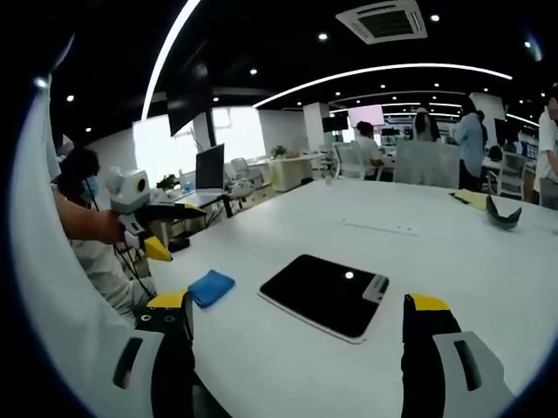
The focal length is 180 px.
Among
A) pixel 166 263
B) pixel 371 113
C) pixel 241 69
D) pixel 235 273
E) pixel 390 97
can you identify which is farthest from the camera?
pixel 390 97

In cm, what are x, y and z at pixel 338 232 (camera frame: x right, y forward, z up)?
(14.5, 54.8, -6.1)

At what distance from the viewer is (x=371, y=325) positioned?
23.2cm

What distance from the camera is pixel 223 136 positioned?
443.5 cm

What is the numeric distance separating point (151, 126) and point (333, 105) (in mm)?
5780

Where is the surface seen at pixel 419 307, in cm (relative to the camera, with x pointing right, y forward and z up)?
(6.5, 6.6, -4.8)

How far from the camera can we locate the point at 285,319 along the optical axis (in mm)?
281

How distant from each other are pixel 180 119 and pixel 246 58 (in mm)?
2982

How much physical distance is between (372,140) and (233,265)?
2197 millimetres

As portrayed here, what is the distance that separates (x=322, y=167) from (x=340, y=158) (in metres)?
2.903

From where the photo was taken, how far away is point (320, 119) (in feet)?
17.733

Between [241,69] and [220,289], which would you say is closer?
[220,289]

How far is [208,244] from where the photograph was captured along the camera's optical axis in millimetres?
601

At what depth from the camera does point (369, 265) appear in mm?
375

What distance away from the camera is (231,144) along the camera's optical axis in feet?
15.176

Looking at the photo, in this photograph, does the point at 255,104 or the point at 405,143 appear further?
the point at 255,104

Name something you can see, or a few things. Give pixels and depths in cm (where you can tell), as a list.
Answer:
- blue cloth [211, 286]: 36.3 cm
- mirror [327, 294]

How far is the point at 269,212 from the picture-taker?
0.821 meters
